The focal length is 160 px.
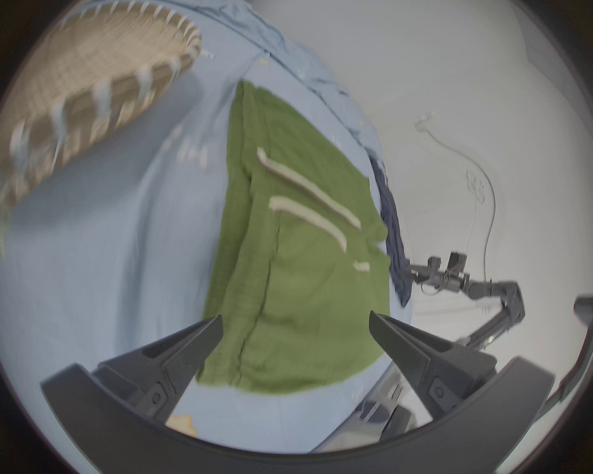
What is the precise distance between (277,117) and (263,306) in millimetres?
257

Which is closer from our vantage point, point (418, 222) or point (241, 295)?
point (241, 295)

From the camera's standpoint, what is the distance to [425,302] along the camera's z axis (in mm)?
725

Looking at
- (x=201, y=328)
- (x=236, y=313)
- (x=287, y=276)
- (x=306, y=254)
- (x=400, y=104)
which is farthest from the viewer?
(x=400, y=104)

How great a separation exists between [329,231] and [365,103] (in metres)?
1.874

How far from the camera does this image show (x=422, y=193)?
85.0 centimetres

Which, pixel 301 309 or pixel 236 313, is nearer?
pixel 236 313

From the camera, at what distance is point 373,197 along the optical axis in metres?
0.569

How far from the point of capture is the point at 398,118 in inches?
42.03

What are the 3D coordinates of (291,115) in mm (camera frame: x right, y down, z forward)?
(-9, -221, 248)

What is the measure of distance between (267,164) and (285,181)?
1.13 inches

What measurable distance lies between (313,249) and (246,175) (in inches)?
3.97

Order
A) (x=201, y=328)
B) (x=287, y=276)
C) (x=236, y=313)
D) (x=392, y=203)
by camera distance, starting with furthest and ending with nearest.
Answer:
1. (x=392, y=203)
2. (x=287, y=276)
3. (x=236, y=313)
4. (x=201, y=328)

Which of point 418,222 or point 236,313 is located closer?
point 236,313

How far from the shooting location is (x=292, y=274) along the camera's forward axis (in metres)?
0.144

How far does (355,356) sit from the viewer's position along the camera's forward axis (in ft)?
0.630

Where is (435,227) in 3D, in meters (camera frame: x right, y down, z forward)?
(0.823, -0.058, 0.761)

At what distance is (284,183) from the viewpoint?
6.89 inches

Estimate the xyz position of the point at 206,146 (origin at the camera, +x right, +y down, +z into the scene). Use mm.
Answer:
(-93, -95, 141)

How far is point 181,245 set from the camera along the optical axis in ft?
0.362

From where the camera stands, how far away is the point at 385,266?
0.437m

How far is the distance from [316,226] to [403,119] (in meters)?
1.603
